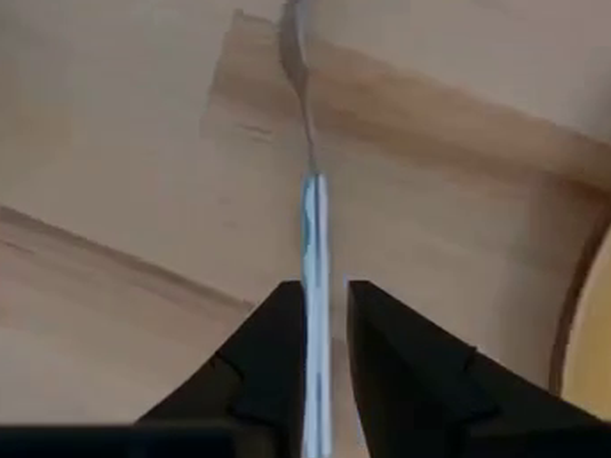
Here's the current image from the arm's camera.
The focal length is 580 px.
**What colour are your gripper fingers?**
They are black.

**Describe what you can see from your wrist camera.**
A slim utensil with a metal head and a pale handle lies between two black gripper fingers, over a surface with a light wood-grain look. The curved edge of a yellowish round object shows at the right side. The picture is somewhat blurry.

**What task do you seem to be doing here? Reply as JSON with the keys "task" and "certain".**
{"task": "picking up or moving a utensil", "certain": false}

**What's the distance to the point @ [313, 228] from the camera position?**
20 centimeters

